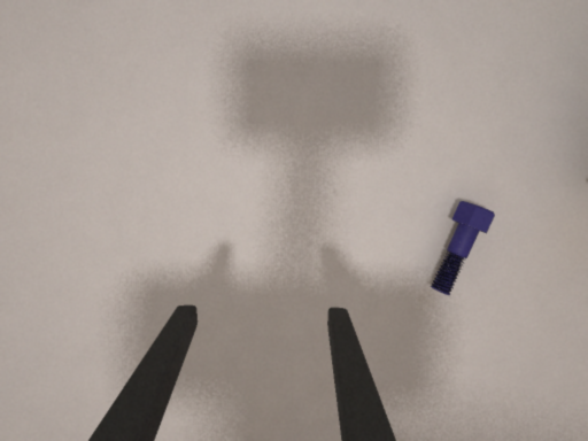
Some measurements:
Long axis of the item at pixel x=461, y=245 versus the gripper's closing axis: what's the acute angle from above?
Roughly 69°

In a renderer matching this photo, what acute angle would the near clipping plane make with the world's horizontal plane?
Roughly 7°

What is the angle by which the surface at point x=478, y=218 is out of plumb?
Roughly 88°

